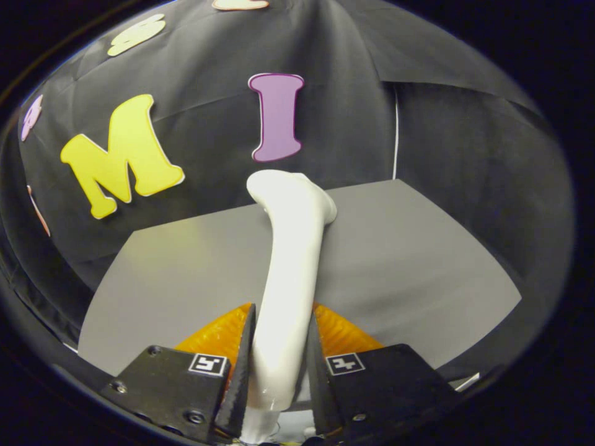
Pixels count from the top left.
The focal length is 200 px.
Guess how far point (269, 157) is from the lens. Approx. 49.5cm.
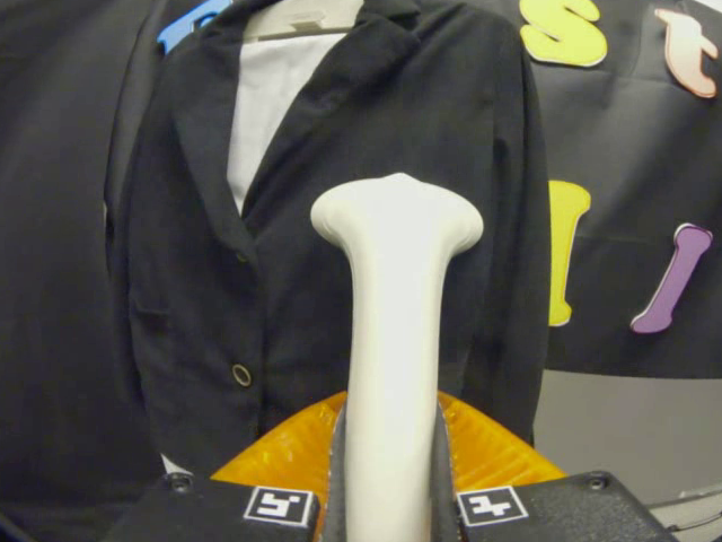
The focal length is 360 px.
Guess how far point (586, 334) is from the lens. Approx. 64.4cm.
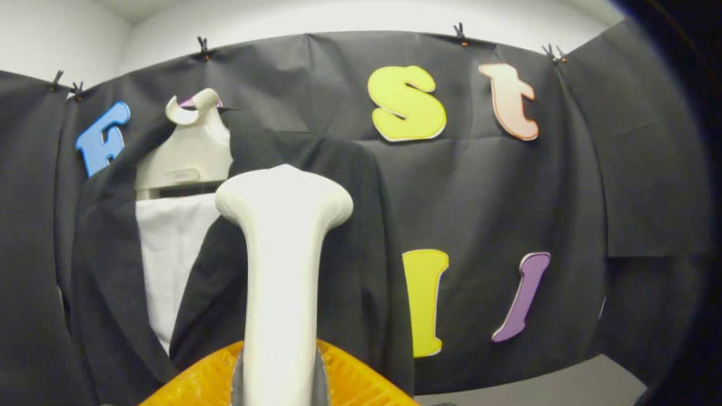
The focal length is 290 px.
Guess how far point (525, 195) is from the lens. Approx. 69.1cm.
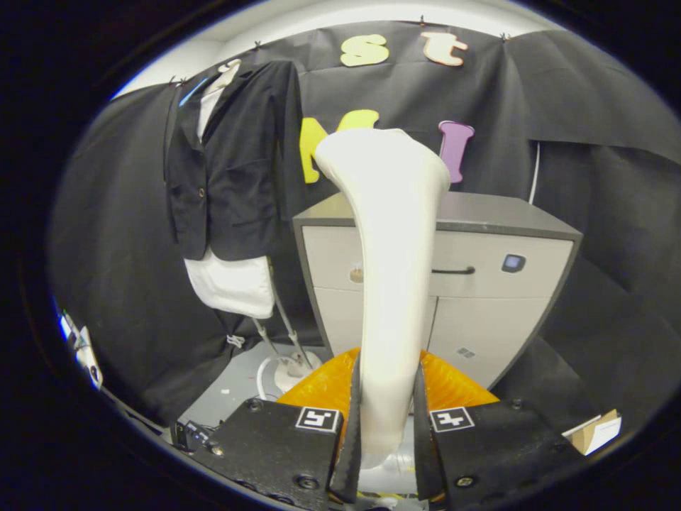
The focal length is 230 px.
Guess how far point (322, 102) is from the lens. Approx. 68.6cm.
